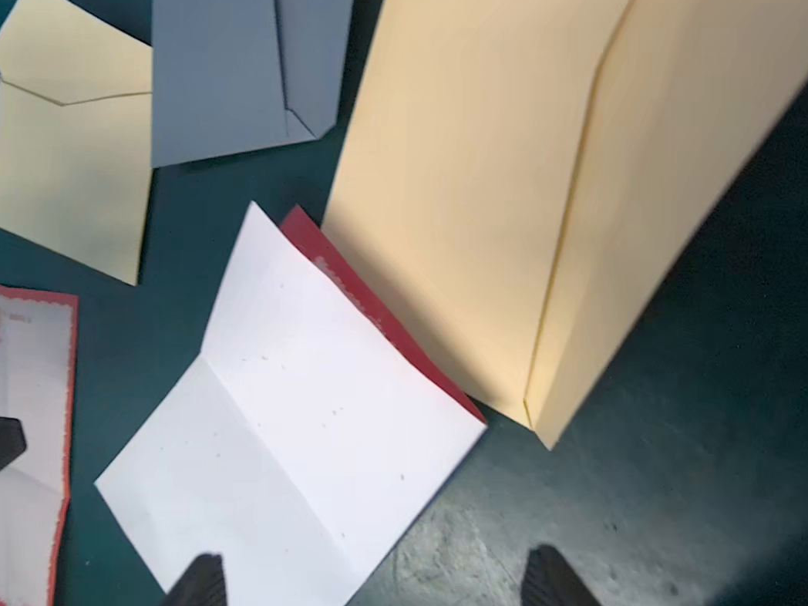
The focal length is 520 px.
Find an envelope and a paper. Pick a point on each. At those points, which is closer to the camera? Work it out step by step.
Envelope: at (611, 20), depth ~ 16.5 cm
Paper: at (287, 463), depth ~ 23.6 cm
Depths: 16.5 < 23.6
Answer: envelope
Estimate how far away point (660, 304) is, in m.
0.16
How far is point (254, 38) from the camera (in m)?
0.25
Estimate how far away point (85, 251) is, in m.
0.34
